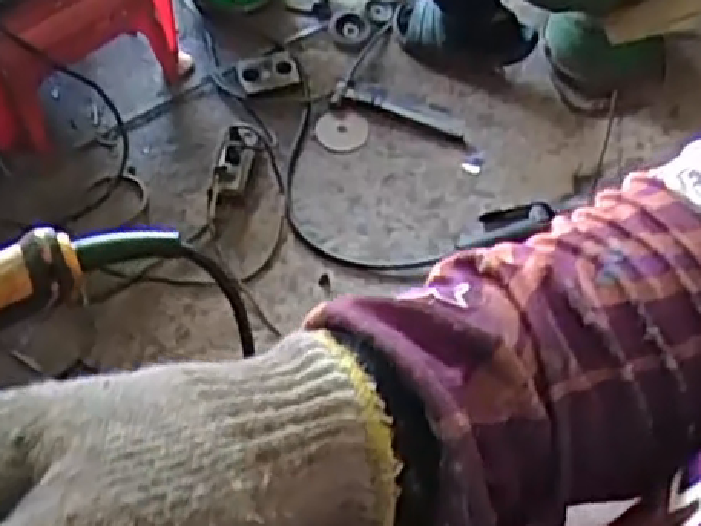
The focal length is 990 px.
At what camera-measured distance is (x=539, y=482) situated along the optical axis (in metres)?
0.289

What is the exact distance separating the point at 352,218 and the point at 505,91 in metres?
0.367

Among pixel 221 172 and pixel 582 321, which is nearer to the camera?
pixel 582 321

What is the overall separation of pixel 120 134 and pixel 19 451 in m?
1.431

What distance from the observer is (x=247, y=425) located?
0.772 feet

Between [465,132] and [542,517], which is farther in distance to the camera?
[465,132]

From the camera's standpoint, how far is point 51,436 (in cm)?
22.4

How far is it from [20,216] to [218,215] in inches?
12.02

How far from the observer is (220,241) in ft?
5.059

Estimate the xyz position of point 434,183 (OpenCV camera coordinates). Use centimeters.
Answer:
(13.3, -12.6, 157.9)

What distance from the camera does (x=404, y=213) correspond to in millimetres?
1556

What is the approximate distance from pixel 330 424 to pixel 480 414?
2.05 inches

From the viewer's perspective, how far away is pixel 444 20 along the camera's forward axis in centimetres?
157.9

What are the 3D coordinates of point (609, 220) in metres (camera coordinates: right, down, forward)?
(0.084, -0.014, 0.327)

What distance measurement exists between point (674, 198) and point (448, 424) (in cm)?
12.2

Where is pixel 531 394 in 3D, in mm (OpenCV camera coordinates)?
(50, 37, 277)

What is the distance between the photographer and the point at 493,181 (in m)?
1.601

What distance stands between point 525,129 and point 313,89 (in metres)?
0.358

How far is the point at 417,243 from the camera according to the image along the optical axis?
1.560 m

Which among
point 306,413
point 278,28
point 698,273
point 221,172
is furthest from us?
point 278,28

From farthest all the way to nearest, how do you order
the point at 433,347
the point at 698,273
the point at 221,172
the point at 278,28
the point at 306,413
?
the point at 278,28
the point at 221,172
the point at 698,273
the point at 433,347
the point at 306,413

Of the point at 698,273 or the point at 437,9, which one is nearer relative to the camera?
the point at 698,273

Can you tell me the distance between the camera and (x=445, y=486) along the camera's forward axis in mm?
261
